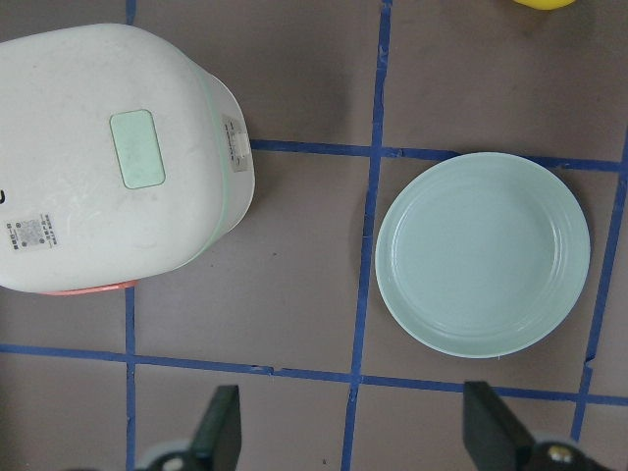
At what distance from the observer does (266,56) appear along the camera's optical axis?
437 mm

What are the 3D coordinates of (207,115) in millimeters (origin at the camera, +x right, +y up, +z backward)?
(-72, 75, -290)

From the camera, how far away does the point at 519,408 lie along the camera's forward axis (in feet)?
1.589

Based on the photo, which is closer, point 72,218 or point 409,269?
point 72,218

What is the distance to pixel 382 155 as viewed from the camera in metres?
0.447

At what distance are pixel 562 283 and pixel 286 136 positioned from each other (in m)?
0.307

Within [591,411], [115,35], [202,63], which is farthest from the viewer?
[591,411]

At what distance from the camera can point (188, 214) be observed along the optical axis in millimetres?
285

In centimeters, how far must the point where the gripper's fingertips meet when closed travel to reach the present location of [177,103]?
20.4

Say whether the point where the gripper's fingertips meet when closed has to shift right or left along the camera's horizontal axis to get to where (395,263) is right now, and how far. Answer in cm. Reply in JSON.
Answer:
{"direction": "right", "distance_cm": 6.4}

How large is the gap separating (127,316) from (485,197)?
0.394 metres

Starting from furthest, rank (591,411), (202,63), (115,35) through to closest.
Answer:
(591,411)
(202,63)
(115,35)

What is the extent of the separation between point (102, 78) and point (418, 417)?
43.8 centimetres

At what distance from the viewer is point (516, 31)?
0.420 metres

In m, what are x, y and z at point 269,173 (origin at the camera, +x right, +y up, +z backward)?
(-0.051, 0.060, -0.457)

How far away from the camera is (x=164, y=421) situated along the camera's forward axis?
51.3 cm

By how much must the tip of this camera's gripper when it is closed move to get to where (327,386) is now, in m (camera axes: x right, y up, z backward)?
(-0.003, -0.107, -0.333)

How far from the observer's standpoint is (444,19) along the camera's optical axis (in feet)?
1.384

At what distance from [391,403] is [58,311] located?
37.8 cm

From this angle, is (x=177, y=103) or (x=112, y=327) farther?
(x=112, y=327)

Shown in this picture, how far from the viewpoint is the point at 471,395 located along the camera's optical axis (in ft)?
0.468

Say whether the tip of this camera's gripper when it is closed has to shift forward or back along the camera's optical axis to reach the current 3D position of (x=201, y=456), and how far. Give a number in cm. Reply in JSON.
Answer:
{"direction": "back", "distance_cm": 4.8}

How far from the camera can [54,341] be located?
1.653 ft

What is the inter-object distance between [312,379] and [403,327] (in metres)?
0.119

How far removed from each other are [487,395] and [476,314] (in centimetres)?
34.0

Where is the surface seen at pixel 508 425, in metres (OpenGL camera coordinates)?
(0.051, -0.052, -0.121)
